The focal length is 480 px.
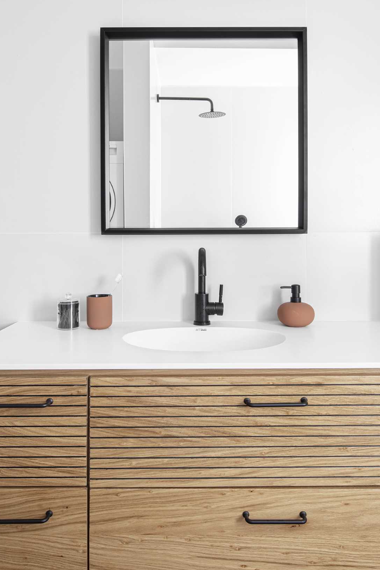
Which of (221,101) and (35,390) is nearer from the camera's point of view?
(35,390)

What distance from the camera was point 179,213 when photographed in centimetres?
170

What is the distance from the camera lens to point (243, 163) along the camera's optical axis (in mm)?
1674

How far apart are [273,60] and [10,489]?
5.09 ft

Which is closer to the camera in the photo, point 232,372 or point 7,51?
point 232,372

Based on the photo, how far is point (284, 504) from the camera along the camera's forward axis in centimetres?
121

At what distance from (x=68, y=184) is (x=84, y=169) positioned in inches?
3.1

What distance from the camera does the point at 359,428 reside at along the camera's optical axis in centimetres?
120

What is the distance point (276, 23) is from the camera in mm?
1625

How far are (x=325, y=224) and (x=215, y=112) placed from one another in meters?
0.57

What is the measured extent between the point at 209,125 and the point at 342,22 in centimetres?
61

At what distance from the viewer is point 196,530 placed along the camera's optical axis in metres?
1.22

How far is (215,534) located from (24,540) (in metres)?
0.47

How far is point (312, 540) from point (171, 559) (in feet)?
1.14

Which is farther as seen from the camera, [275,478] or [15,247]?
[15,247]

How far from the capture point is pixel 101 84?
1.64m

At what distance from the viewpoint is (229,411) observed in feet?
3.94

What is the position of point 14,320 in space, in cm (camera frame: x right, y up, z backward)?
(-63, -12, -176)

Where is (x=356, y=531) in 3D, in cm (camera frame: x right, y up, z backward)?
(41, -60, -121)

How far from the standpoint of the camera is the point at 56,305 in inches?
68.9

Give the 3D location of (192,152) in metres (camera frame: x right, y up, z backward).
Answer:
(0.01, 0.48, -1.68)
